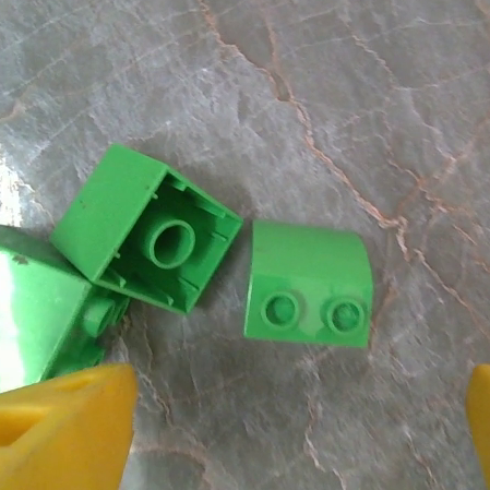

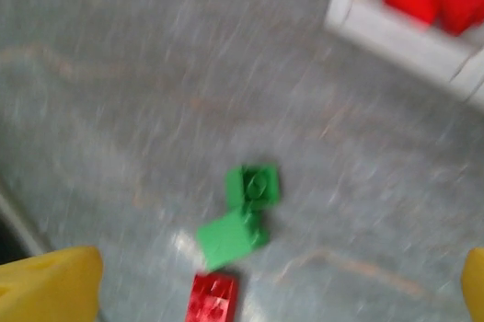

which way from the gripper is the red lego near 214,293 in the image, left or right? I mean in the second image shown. left
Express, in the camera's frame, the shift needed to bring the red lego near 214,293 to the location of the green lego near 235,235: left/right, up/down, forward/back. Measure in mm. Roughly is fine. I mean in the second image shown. 16 mm right / 46 mm up / 9 mm back
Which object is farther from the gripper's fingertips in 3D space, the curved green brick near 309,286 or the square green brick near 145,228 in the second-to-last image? the square green brick
